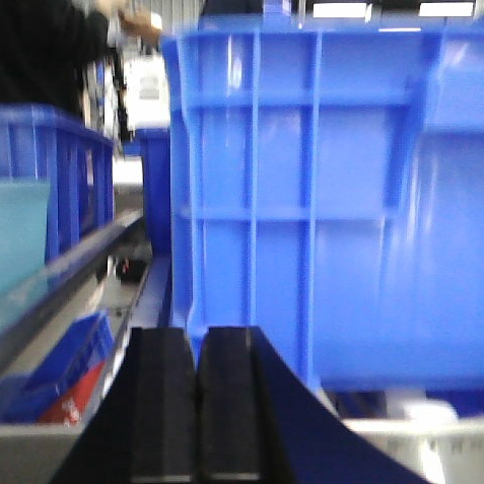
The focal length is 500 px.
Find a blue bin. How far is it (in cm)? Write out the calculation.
Pixel: (345, 175)
Opposite edges: (340, 26), (340, 389)
Size in the image = 389 − 26 = 363 px
True size ≈ 17.8 cm
Distance = focal length × true size ÷ size in the image = 500 × 17.8 ÷ 363 = 24.5 cm
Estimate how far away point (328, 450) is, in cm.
7.1
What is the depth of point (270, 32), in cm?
21.2
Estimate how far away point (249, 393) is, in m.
0.090
